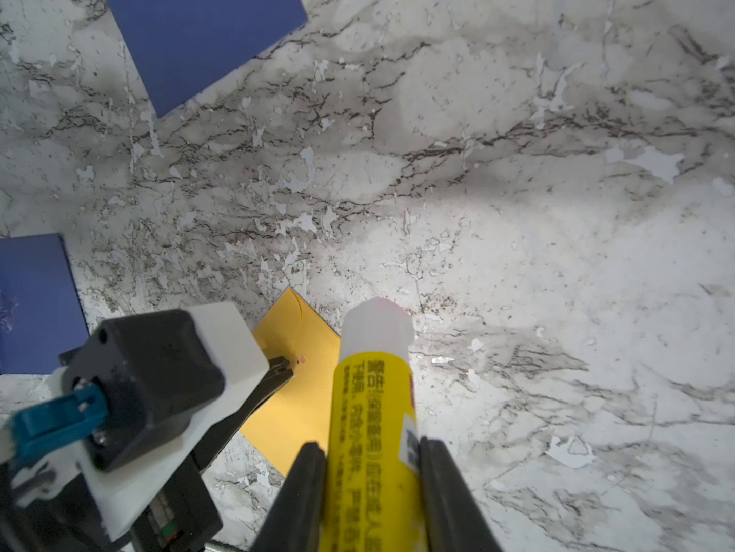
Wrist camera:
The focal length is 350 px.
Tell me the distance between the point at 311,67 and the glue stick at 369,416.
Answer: 17.7 cm
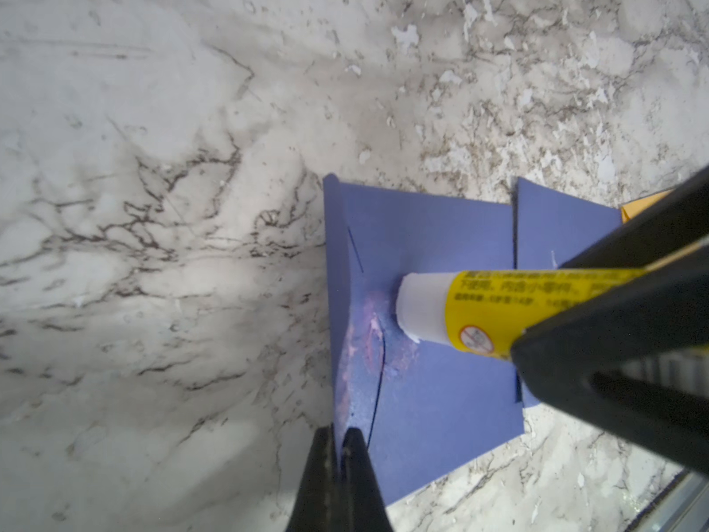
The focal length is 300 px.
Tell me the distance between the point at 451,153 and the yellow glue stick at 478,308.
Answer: 9.1 cm
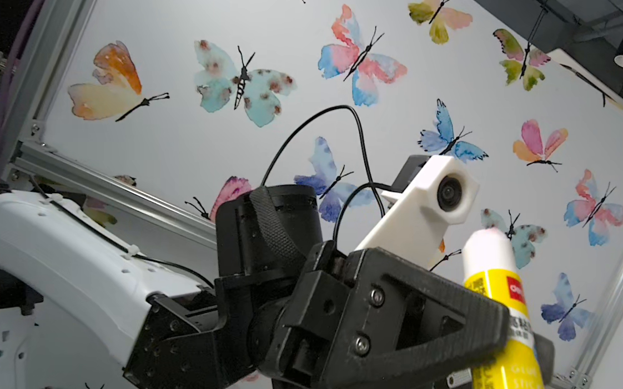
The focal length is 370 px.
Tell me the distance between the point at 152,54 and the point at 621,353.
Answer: 97.0 cm
